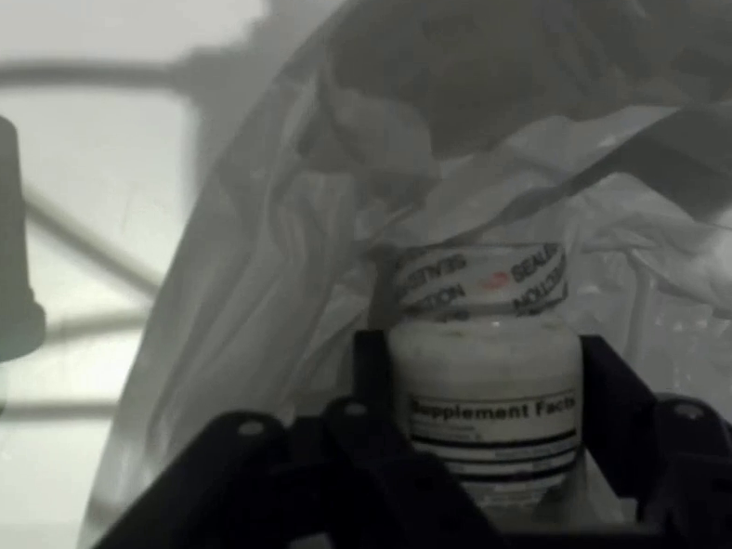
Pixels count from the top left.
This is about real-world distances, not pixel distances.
Any idea how far the spot at [607, 374] is from the spot at [450, 372]? Round it.
=> 3 cm
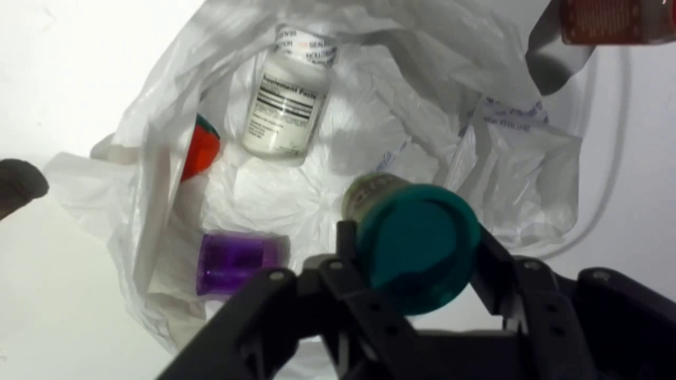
Any idea how far the spot at [391, 208] is from the teal-lidded tub located at [416, 243]? Round it.
=> 2 cm
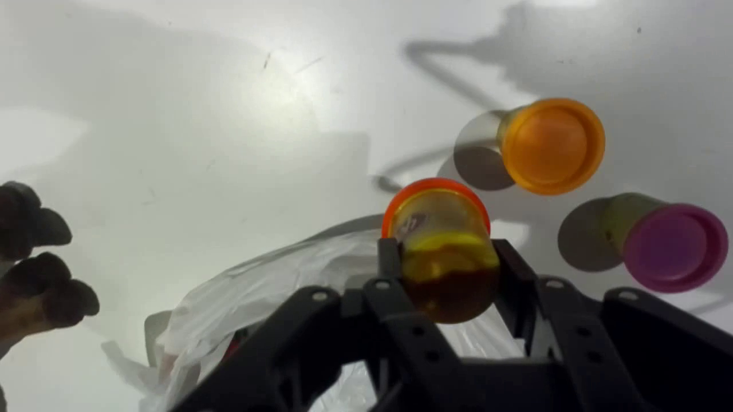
Any idea how far the orange-lidded tub located at [551, 147] is from the yellow tub located at [444, 229]? Round it.
=> 11 cm
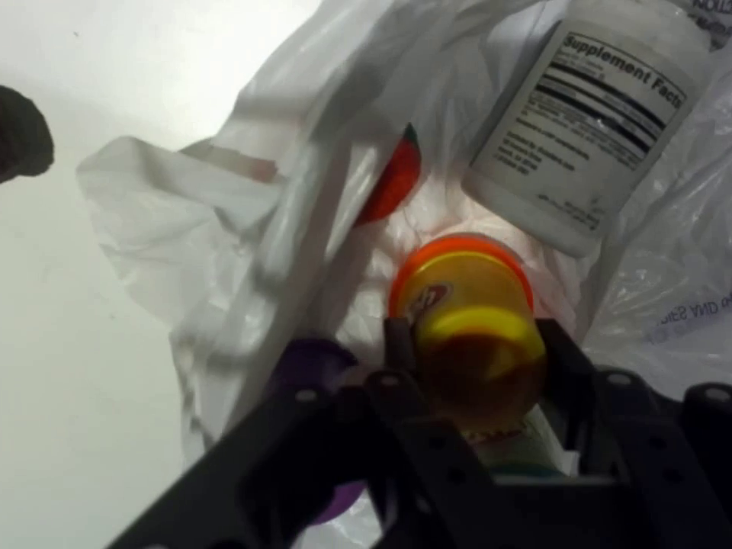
Any idea how far the bottle located at [589, 125] is from the spot at [33, 117]? Round it.
=> 19 cm
